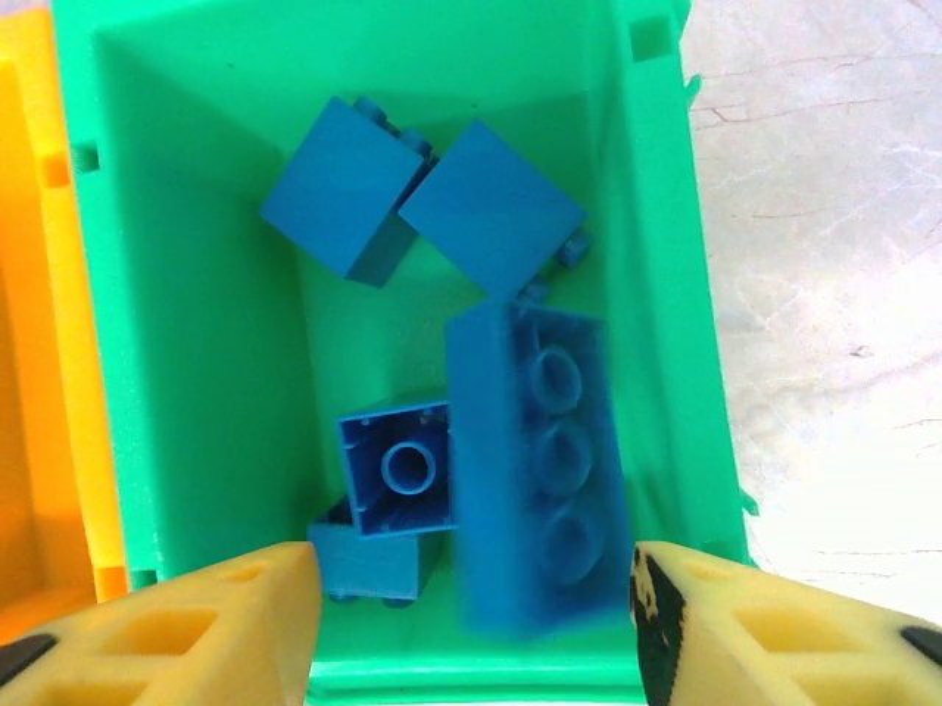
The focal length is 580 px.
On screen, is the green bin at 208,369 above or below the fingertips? above
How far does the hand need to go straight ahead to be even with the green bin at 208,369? 5.3 cm
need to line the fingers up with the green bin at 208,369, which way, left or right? left
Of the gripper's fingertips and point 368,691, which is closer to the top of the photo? the gripper's fingertips
